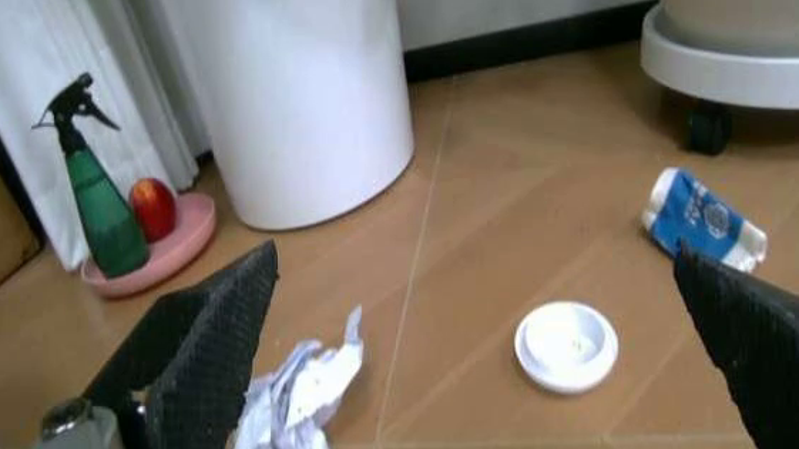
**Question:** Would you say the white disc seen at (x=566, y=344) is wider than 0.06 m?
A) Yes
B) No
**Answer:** A) Yes

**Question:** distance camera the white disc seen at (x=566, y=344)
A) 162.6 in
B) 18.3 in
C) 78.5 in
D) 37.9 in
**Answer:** B) 18.3 in

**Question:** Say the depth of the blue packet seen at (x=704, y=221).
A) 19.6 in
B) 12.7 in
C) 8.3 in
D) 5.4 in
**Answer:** A) 19.6 in

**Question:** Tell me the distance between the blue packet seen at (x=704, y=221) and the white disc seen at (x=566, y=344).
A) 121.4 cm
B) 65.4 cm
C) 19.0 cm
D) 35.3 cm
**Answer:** C) 19.0 cm

